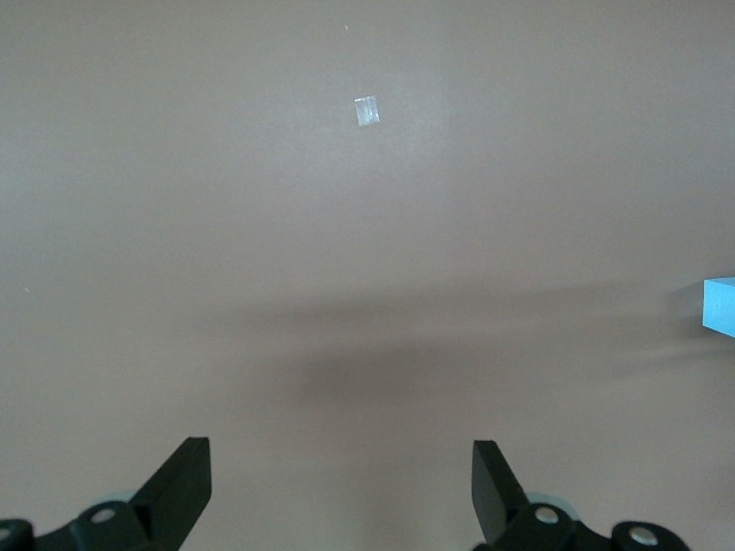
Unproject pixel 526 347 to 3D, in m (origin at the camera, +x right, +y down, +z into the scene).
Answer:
(0.194, 0.083, 0.555)

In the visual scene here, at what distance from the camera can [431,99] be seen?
0.504 metres

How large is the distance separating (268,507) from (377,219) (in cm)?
40.8

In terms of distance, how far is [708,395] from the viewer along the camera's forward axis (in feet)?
1.856

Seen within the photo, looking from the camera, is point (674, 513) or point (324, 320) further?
point (674, 513)

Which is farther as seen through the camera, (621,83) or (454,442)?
(454,442)

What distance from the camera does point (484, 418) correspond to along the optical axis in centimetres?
57.0

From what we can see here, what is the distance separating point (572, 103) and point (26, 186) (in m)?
0.642

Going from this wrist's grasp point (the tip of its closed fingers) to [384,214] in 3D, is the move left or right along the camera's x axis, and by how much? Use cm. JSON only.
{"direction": "right", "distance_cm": 2.6}

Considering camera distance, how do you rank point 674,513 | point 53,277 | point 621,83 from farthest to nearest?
point 674,513 > point 53,277 > point 621,83

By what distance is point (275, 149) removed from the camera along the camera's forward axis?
0.513 meters

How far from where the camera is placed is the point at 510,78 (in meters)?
0.500

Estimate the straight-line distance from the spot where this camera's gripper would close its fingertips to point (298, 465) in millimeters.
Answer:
462

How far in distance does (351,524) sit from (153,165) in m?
0.522

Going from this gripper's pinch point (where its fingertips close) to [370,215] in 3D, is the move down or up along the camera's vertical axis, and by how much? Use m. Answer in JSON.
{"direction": "up", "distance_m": 0.139}

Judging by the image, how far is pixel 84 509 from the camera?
0.591m

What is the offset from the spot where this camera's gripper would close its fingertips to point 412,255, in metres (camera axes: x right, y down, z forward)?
(0.060, -0.092, 0.371)

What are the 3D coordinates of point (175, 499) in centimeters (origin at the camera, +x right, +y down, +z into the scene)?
(-5.5, 6.1, 12.3)

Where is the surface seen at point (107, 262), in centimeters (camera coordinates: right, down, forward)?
(-32.0, -2.2, 53.6)

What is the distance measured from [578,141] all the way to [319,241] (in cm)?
32.3

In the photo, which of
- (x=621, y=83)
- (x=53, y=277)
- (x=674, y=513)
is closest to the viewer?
(x=621, y=83)

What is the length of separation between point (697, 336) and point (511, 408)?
24.8 cm

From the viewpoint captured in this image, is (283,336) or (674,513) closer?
(283,336)

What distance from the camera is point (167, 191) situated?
52.1 cm

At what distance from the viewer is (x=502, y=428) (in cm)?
57.2

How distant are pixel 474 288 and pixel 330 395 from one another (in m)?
0.225

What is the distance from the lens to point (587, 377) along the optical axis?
1.842ft
